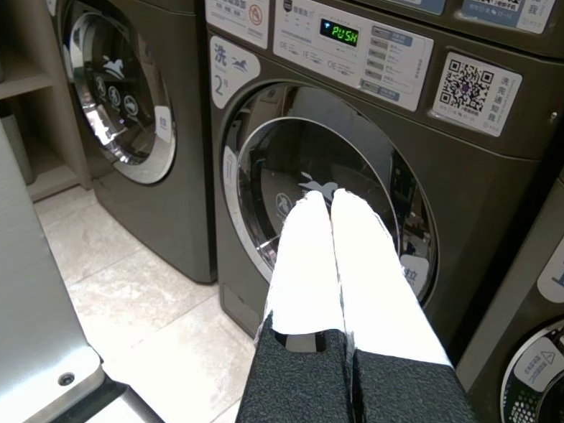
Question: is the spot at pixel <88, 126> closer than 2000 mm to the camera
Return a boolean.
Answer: true

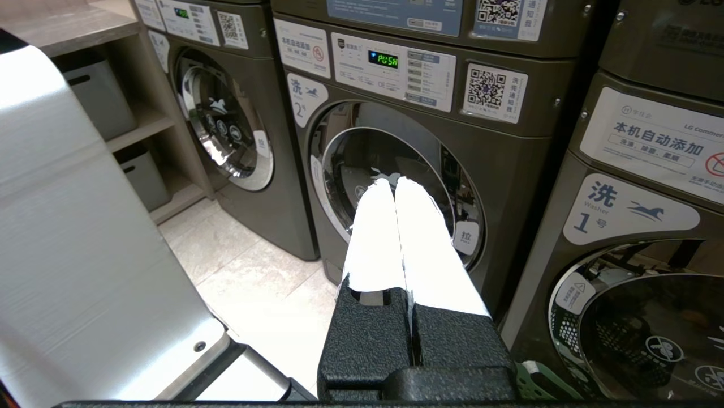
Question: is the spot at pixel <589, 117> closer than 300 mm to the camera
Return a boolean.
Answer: false

